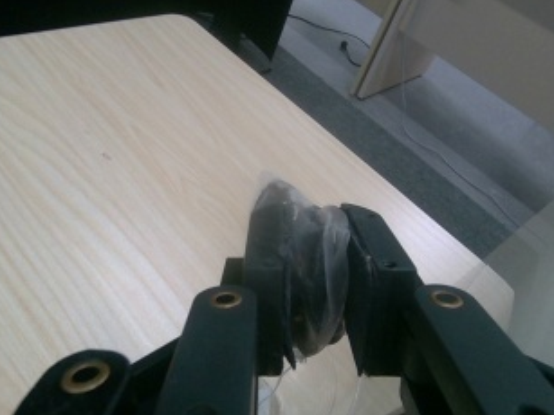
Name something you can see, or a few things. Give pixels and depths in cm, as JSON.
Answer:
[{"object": "small dark plastic-wrapped packet", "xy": [300, 264], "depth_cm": 9.0}]

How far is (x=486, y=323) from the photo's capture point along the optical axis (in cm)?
6.5

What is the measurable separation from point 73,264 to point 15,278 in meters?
0.032

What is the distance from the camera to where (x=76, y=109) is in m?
0.338

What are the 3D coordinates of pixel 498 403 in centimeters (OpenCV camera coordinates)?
(2.8, 2.5, 4.9)

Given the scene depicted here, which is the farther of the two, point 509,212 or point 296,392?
point 509,212

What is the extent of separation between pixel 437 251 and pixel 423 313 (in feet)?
0.982

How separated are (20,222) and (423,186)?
4.447ft

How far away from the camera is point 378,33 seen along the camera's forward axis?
4.856 ft

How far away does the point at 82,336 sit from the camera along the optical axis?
0.737 ft

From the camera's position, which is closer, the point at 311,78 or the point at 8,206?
the point at 8,206

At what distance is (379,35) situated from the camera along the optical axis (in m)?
1.482

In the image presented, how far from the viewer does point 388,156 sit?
58.13 inches

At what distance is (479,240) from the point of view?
1315mm

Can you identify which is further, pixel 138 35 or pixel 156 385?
pixel 138 35

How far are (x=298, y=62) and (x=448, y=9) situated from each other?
0.639 m

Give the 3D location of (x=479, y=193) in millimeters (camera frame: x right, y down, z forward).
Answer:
(758, -51, 1468)

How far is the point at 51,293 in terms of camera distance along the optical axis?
0.236 m
